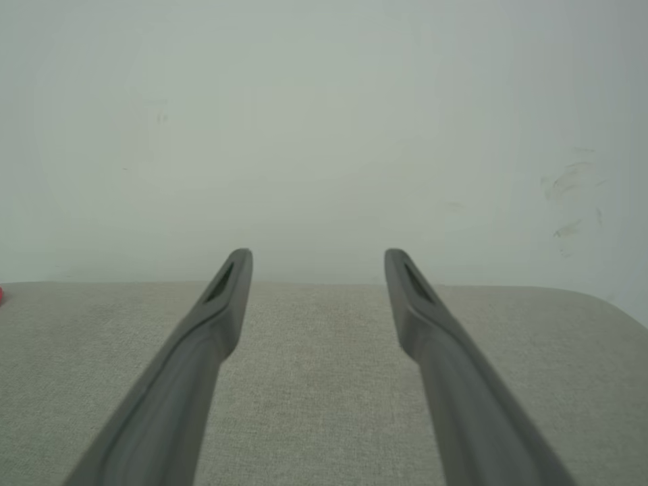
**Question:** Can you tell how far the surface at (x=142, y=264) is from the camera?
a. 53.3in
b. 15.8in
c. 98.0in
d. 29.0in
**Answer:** d

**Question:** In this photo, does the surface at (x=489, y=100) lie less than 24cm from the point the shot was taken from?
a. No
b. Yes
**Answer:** a

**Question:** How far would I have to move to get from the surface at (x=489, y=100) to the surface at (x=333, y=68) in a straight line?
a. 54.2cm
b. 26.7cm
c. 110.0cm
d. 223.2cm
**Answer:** b

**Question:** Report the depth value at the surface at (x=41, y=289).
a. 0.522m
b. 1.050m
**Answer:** a

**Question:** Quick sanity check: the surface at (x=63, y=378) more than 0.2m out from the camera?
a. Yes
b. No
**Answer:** a

